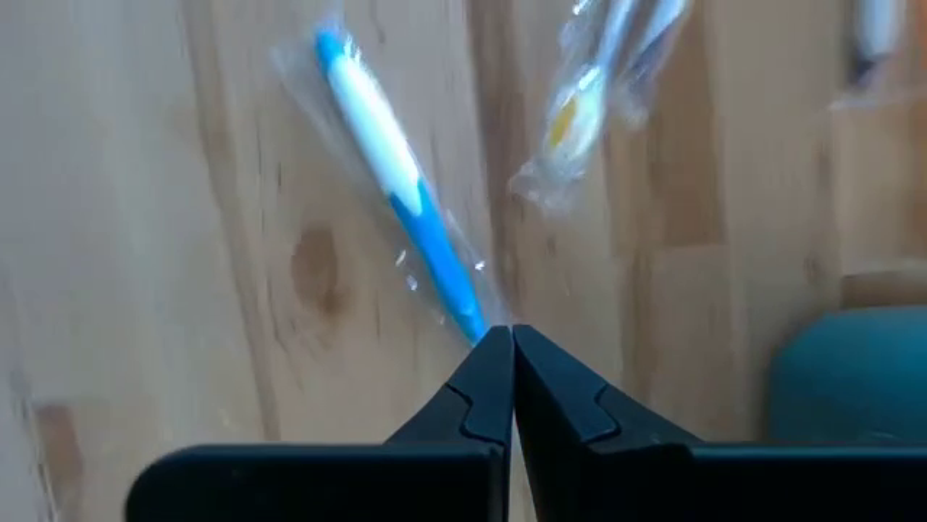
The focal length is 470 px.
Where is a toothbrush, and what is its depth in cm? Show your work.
Position in the image: (371, 122)
Edge pixels: (385, 194), (421, 175)
Apparent size = √((421 − 385)² + (194 − 175)²) = 41 px
Actual size ≈ 1.4 cm
Distance from the camera = focal length × actual size / apparent size = 470 × 1.4 / 41 = 16.0 cm
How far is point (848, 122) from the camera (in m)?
0.174
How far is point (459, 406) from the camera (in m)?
0.066
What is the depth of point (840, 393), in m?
0.141
